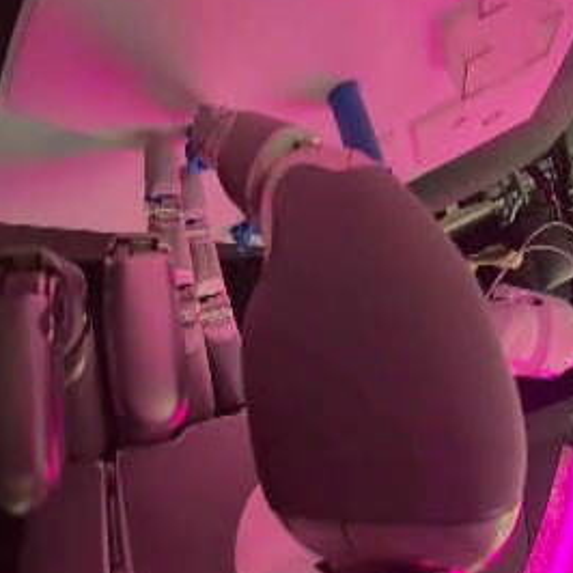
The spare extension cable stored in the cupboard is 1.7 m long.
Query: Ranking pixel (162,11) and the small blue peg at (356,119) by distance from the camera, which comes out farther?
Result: small blue peg at (356,119)
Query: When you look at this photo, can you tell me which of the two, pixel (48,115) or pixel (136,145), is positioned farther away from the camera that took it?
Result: pixel (136,145)
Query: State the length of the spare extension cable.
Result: 1.7 m
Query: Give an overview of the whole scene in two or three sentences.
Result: A large, smooth, rounded mechanical part fills the middle of the view, with jointed, finger-like segments to its left. Beyond them is a pale flat panel with a blue cylinder on it and a few outlined shapes. Cables and other equipment are visible on the right.
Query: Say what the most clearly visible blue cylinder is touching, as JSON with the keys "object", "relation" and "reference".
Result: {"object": "blue cylinder", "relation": "on", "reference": "pale flat surface"}
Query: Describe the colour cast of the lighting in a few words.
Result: Strong pink-magenta tint
